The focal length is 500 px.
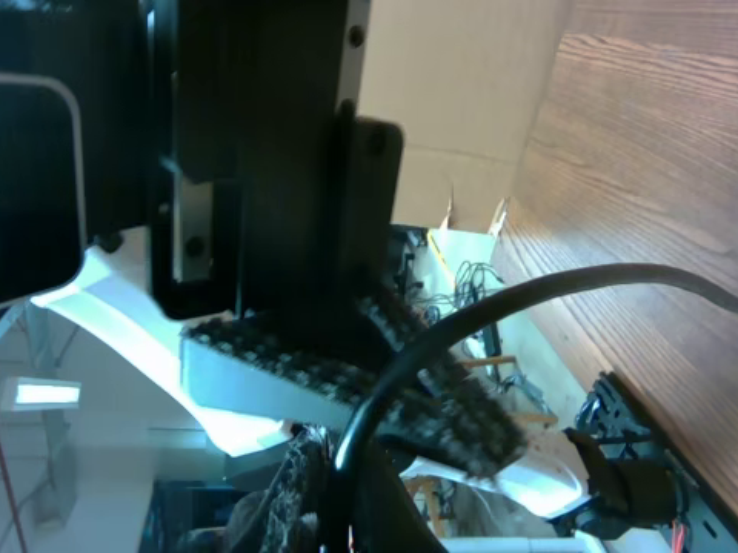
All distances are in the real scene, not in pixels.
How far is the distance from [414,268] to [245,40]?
337.8cm

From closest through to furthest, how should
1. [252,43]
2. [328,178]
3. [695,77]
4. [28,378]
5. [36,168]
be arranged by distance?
[36,168]
[252,43]
[328,178]
[695,77]
[28,378]

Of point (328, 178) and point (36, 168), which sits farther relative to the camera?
point (328, 178)

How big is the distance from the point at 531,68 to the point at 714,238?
0.44 metres

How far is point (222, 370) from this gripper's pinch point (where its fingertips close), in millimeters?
38

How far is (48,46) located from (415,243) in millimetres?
3382

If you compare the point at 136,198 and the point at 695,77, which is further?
the point at 695,77

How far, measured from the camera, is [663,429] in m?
0.55

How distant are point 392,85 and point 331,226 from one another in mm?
713

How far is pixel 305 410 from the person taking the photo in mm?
107

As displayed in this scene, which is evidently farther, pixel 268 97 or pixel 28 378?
pixel 28 378

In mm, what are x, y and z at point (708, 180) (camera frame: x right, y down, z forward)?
(349, -99, 523)

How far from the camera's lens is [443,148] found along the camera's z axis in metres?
0.85

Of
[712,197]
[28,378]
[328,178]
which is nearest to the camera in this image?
[328,178]

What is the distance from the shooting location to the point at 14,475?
397.7cm

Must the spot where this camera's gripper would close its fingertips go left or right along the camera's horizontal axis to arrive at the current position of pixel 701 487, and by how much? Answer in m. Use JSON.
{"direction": "right", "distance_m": 0.320}

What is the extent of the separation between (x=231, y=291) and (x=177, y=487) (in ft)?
16.45

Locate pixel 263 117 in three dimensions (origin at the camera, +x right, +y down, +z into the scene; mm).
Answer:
(-24, -37, 115)

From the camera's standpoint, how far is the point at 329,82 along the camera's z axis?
12.4cm

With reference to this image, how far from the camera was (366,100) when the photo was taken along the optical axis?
791mm

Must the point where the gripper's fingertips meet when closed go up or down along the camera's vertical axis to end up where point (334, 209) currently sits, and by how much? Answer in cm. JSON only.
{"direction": "up", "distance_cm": 5.3}

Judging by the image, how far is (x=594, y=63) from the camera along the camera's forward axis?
715mm

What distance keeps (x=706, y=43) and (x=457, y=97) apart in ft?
1.15

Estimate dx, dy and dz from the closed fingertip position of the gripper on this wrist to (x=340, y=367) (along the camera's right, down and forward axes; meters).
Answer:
(-0.003, -0.015, 0.013)

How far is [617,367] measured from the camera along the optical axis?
62.3 cm

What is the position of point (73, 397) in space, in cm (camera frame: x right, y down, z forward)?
(-224.3, 91.4, 368.4)

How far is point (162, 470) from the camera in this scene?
4482mm
